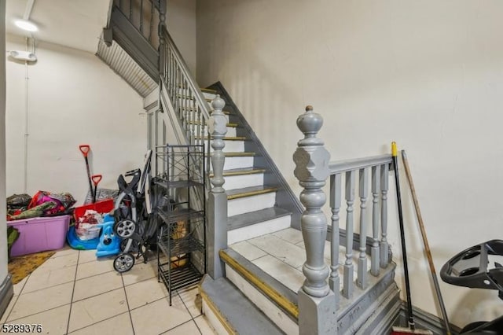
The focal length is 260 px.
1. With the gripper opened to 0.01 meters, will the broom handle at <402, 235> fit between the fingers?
No.
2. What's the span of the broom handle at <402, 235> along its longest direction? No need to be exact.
~1.2 meters.
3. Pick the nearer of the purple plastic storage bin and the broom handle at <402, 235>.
The broom handle.
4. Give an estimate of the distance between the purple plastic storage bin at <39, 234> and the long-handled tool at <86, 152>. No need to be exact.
~1.1 meters.
